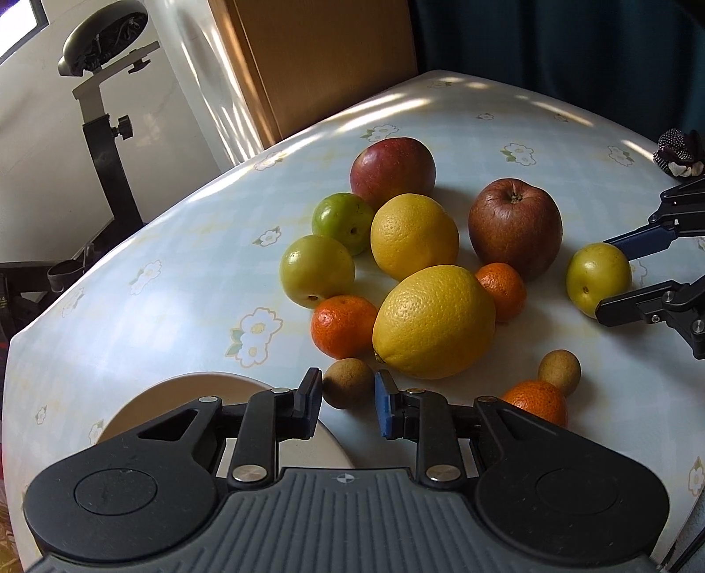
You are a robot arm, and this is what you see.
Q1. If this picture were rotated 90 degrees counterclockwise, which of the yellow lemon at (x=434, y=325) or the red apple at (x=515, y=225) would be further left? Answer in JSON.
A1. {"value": "the red apple"}

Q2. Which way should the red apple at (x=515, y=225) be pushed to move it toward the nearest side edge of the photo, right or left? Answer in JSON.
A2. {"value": "right"}

